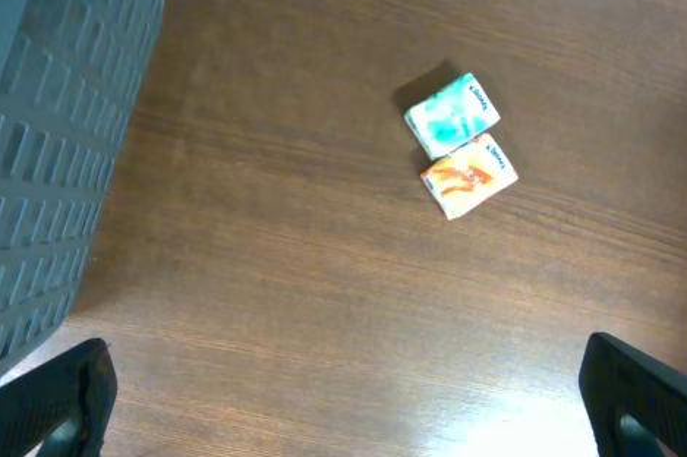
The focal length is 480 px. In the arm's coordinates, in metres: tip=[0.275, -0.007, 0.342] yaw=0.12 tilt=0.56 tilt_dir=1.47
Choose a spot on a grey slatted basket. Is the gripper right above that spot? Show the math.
Grey slatted basket: at (16, 163)
Where the gripper would land: (298, 262)
Gap right in the picture: about -0.149 m
Gap up in the picture: about 0.060 m
Picture right, in the arm's axes = (cos(yaw), sin(yaw)) = (cos(0.12), sin(0.12)) = (0.993, 0.120)
Picture up, in the arm's axes = (-sin(yaw), cos(yaw)) = (-0.120, 0.993)
Move = gap right * picture right + gap up * picture up = -0.149 * (0.993, 0.120) + 0.060 * (-0.120, 0.993) = (-0.155, 0.042) m
New position = tip + move = (0.275, -0.007) + (-0.155, 0.042) = (0.120, 0.035) m
Length of the move = sqrt((-0.155)^2 + 0.042^2) = 0.161 m
Lined up (within 0.02 m)? 0.161 >= 0.02, so no
